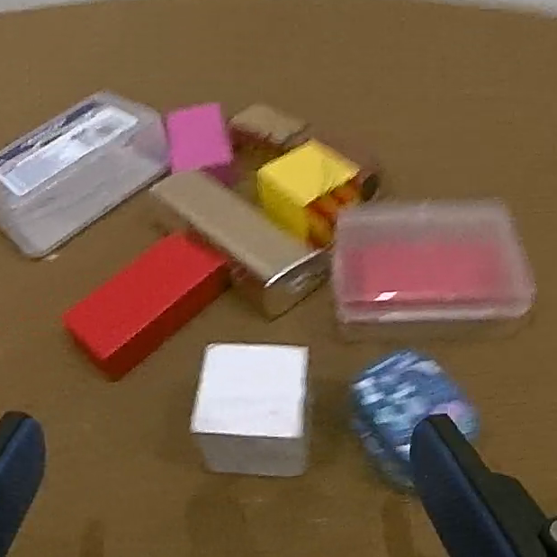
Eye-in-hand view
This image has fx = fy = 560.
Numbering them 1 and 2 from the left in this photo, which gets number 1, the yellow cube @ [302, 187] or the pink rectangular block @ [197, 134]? the pink rectangular block
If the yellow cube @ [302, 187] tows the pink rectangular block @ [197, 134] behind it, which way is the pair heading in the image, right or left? right
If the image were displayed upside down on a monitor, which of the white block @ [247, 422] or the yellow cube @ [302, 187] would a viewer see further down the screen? the yellow cube
